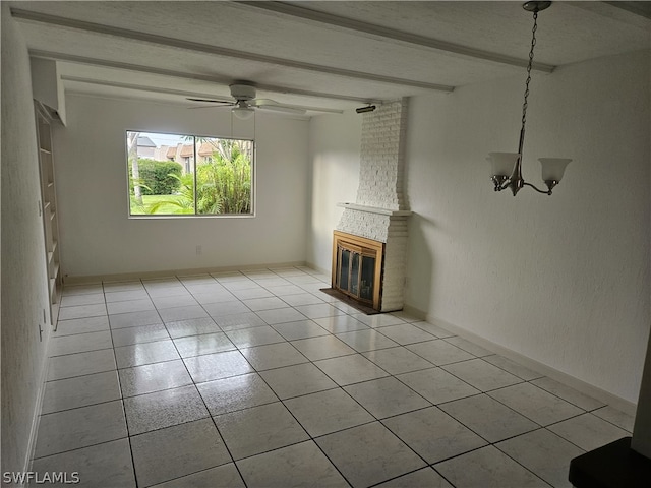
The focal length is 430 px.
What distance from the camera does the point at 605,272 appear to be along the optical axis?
2961mm

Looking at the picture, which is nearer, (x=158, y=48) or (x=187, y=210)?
(x=158, y=48)

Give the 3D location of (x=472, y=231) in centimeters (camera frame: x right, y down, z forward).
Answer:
(137, -12, 401)

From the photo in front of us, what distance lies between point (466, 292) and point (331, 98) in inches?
99.8

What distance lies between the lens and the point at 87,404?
2.77 m

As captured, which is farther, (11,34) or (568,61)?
(568,61)

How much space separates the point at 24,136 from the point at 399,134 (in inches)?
136

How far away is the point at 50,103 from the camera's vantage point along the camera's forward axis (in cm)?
376

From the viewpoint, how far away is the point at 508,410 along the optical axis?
9.46 feet

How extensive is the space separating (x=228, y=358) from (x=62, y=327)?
1.78 meters

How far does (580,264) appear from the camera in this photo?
3.12 m

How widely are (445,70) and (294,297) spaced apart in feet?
10.2

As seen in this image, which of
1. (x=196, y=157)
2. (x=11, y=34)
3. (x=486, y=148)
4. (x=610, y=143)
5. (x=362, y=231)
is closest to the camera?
(x=11, y=34)

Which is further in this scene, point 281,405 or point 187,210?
point 187,210

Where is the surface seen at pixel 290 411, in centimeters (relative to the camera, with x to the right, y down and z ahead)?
(-23, 108, 277)

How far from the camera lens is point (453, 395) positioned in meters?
3.04

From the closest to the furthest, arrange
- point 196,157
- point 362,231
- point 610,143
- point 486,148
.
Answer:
point 610,143 → point 486,148 → point 362,231 → point 196,157

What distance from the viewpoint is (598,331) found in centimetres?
304

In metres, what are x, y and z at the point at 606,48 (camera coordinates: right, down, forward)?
(1.80, -1.25, 2.75)

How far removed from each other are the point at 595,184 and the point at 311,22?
2.20 meters

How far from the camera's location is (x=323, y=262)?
6.71 metres

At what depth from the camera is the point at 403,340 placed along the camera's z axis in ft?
13.4

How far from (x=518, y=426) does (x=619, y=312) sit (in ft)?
3.47
